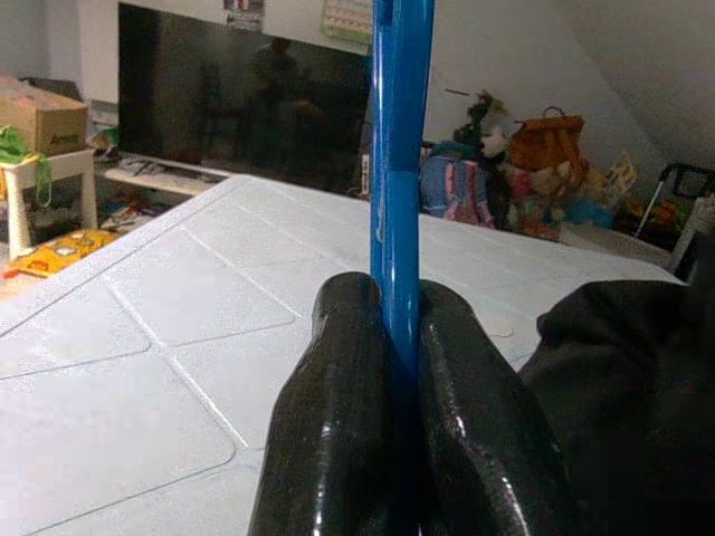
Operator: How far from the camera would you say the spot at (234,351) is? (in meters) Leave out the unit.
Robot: 0.333
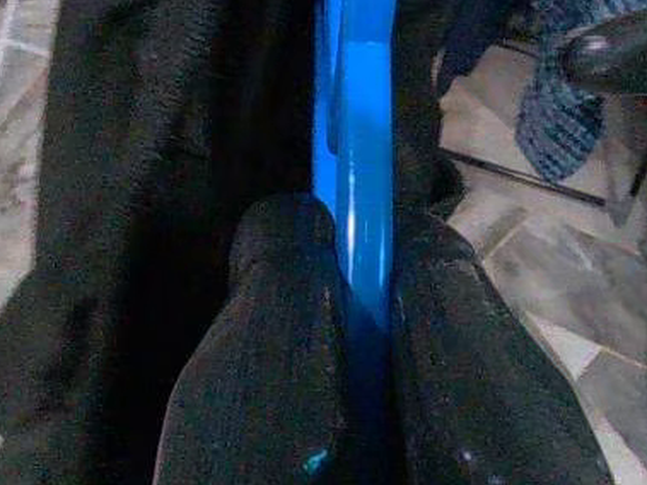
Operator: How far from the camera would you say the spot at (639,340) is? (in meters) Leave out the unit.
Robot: 1.271
